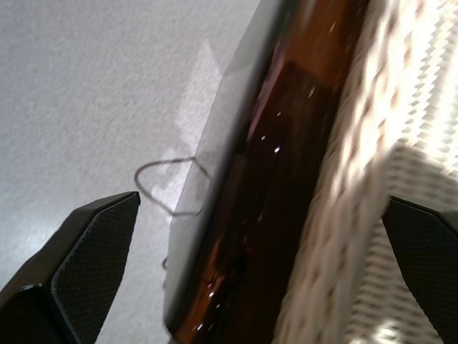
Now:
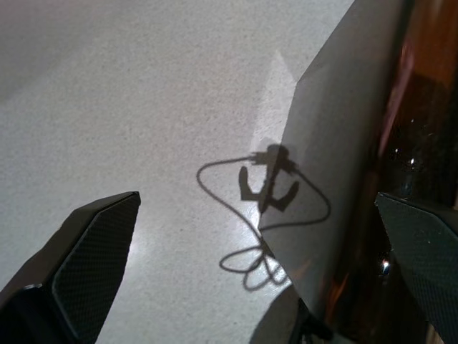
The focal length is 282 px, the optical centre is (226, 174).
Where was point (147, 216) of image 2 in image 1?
[48, 204]
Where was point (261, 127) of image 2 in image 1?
[183, 119]
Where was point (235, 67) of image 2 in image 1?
[161, 52]
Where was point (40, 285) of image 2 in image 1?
on the gripper
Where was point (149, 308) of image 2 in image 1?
hidden
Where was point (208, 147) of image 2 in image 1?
[124, 134]
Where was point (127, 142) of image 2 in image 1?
[30, 119]
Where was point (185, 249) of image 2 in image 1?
hidden
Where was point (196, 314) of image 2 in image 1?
hidden
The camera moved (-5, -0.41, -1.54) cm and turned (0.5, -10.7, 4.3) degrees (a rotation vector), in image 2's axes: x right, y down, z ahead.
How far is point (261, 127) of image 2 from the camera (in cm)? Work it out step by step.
In image 1: (183, 119)
Lens distortion: small
Without the rotation = (183, 119) rotated by (-0.5, 10.7, -4.3) degrees = (232, 124)
Disparity in x = 232 − 261 = -29 px
Pixels from centre = 232 − 226 = 6 px
Depth = (focal length × move right − pixels from centre × move ahead) / disparity = (282 × (-5) − 6 × (-1.54)) / (-29) = (-1410 − (-9.24)) / (-29) = -1400.76 / (-29) = 48.3 cm
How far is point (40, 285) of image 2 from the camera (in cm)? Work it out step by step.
In image 1: it moves with the camera, so can't triangulate
Estimated depth ≈ 5.8 cm
